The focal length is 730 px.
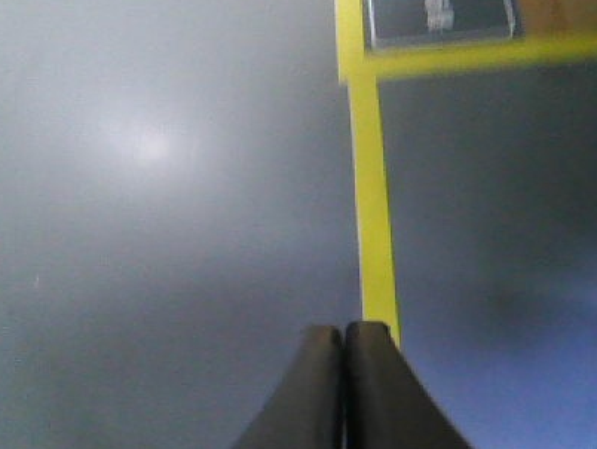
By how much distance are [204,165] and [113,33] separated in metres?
0.394

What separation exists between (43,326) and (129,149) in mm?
346

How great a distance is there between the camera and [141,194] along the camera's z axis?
4.108ft

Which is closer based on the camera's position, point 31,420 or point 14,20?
point 31,420

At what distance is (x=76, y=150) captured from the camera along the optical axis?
132.8 cm

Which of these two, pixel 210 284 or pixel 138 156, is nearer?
pixel 210 284

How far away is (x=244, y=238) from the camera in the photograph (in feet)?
3.504

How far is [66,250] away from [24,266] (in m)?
0.072

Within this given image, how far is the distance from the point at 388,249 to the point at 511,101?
0.913 feet

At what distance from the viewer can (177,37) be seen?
143.1 cm

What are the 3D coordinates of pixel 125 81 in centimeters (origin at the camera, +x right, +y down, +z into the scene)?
(-32.8, -27.2, 138.9)

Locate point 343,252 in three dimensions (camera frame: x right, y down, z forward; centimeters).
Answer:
(6.9, 4.3, 113.3)

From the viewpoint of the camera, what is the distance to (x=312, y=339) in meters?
0.105

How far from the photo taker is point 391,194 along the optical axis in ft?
3.757

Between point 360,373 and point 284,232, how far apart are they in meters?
1.035

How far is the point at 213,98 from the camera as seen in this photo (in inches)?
52.83

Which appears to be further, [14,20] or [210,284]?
[14,20]

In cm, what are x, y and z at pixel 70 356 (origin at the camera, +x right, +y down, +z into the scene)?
(-32.9, 18.9, 109.8)

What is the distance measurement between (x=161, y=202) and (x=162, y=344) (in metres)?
0.377

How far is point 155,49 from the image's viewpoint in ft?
4.666

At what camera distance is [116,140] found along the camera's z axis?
1.326m
